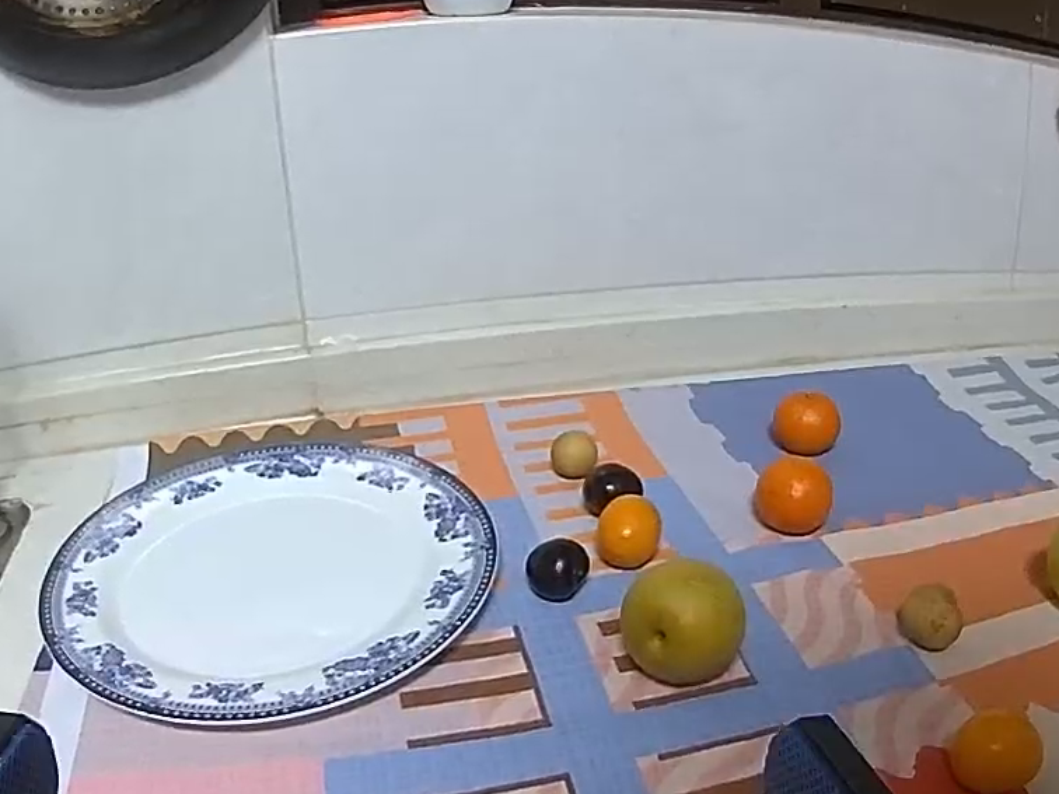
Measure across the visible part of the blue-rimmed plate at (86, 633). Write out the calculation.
Real size ≈ 21.5 cm
Edge pixels: (42, 628), (496, 544)
Size in pixels = √((496 - 42)² + (628 - 544)²) = 462 px
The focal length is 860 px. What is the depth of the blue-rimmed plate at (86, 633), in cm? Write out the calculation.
Distance from the camera = focal length · real size / size in pixels = 860 · 21.5 / 462 = 40.0 cm
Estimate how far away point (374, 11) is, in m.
0.506
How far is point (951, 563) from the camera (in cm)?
36.9
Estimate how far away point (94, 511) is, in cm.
45.0
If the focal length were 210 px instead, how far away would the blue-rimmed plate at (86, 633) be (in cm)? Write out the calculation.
Distance from the camera = focal length · real size / size in pixels = 210 · 21.5 / 462 = 9.8 cm
